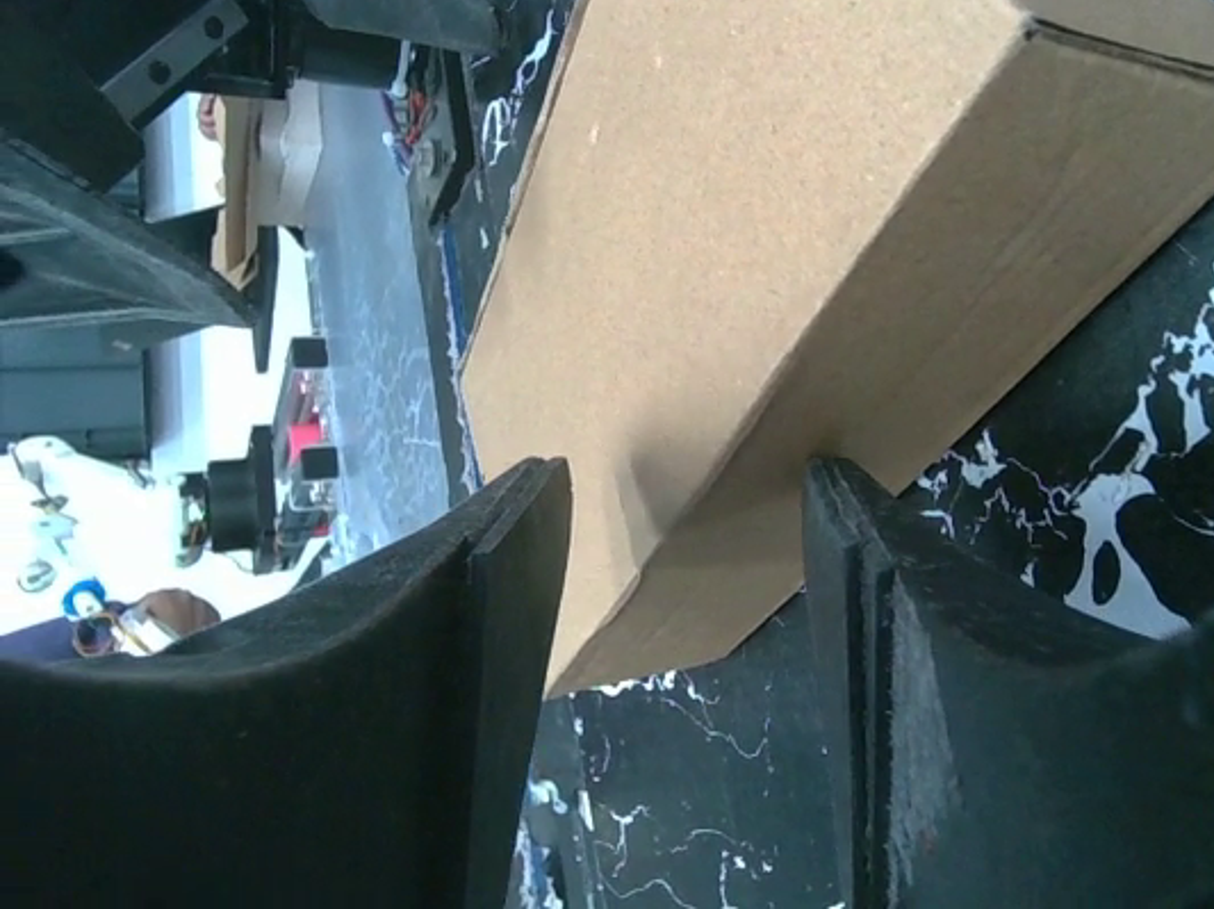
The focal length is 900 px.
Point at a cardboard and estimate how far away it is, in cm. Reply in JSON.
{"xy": [889, 99], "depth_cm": 9.9}
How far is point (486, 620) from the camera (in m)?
0.101
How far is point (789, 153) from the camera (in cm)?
11.5
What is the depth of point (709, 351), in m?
0.134
